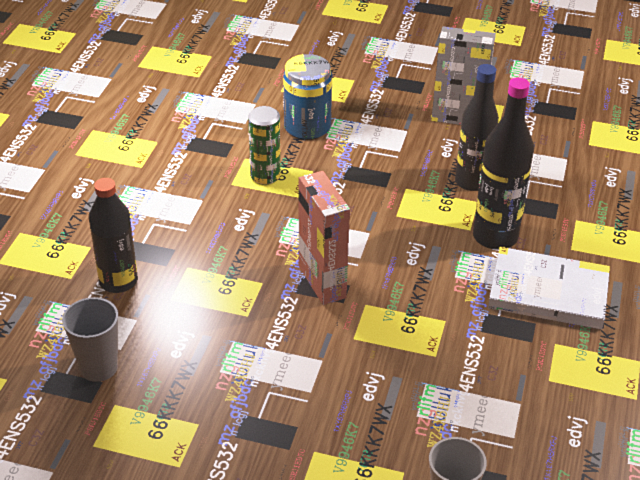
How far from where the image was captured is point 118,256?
5.684 ft

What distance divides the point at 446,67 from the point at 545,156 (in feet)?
0.784

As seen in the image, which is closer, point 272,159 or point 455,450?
point 455,450

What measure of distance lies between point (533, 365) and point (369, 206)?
42.4 cm

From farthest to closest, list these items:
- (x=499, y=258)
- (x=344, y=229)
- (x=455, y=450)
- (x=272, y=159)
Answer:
(x=272, y=159) → (x=499, y=258) → (x=344, y=229) → (x=455, y=450)

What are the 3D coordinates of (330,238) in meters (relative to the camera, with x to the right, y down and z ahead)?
(0.015, -0.002, 1.679)

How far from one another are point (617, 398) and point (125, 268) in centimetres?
75.7

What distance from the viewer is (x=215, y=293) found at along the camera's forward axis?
5.853 ft

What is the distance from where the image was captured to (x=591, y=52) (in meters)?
2.307

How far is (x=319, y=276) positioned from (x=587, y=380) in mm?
425

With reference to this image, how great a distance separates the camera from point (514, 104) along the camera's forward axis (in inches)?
67.05

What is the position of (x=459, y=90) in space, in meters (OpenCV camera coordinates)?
(0.252, -0.271, 2.069)

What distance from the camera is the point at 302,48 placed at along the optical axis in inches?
90.66

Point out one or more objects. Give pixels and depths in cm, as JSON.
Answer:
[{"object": "cup", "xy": [93, 349], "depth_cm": 159.0}]

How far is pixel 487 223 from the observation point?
6.035 feet

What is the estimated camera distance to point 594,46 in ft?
7.625

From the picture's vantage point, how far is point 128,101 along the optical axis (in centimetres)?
215.9

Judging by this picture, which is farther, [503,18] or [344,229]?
[503,18]
